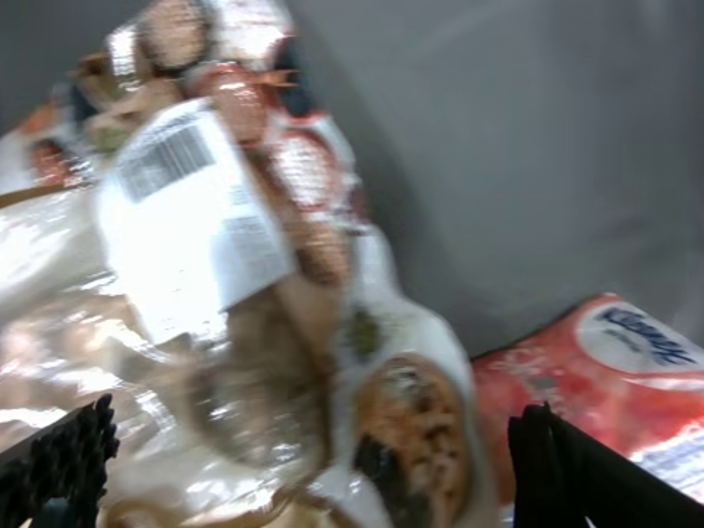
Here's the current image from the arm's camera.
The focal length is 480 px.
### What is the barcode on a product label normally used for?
It is scanned to identify the product, for example at a checkout.

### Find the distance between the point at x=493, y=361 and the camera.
6.0 in

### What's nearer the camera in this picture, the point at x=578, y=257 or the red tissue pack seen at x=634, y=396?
the red tissue pack seen at x=634, y=396

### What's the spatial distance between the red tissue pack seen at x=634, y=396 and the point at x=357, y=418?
2.7 in

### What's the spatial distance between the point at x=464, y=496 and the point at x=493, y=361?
1.9 in

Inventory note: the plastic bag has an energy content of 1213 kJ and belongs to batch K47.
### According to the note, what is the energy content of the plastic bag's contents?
The note gives an energy content of 1213 kJ.

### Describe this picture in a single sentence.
A shiny plastic bag printed with food pictures and a red pack with a white oval logo lie on a grey surface, with dark gripper fingers at the bottom edge.

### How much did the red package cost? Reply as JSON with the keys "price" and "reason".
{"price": null, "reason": "The photo doesn't show what the package cost."}

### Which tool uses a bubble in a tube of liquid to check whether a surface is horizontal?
A spirit level does that.

